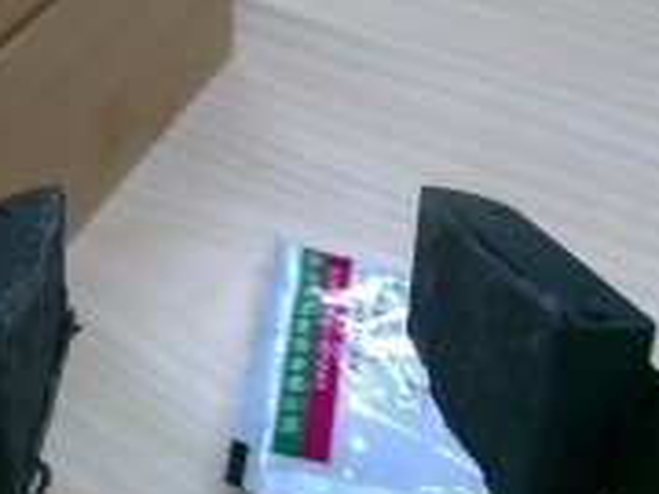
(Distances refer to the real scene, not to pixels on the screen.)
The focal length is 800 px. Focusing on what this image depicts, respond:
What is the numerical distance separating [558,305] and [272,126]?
0.188m

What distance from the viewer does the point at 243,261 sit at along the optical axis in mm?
223

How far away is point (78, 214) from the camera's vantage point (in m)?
0.216

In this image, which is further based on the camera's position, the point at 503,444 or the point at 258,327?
the point at 258,327

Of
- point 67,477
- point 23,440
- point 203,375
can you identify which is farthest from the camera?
point 203,375

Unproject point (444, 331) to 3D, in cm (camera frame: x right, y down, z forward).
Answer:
(1.2, 0.9, 9.6)

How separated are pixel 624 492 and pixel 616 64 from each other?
0.773 feet

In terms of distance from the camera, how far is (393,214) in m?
0.239

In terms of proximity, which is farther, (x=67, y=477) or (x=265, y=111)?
(x=265, y=111)

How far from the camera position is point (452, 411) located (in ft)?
0.313

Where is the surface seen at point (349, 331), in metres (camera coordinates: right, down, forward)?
(0.004, 0.021, 0.203)

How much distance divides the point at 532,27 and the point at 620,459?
24.3cm

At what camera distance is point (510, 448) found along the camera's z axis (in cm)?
8.3

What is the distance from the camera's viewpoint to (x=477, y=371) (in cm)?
8.9

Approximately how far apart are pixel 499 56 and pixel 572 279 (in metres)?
0.219

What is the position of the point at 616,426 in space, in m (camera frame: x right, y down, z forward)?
(0.025, 0.016, 0.079)

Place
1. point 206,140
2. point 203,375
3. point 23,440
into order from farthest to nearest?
point 206,140 → point 203,375 → point 23,440

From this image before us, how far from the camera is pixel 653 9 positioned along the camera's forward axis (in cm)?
31.0

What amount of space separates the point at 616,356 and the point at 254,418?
0.124 meters

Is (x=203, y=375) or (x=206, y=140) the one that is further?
(x=206, y=140)

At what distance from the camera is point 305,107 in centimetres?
26.2

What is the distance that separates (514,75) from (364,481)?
0.509 ft

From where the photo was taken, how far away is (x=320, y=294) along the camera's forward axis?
8.17 inches
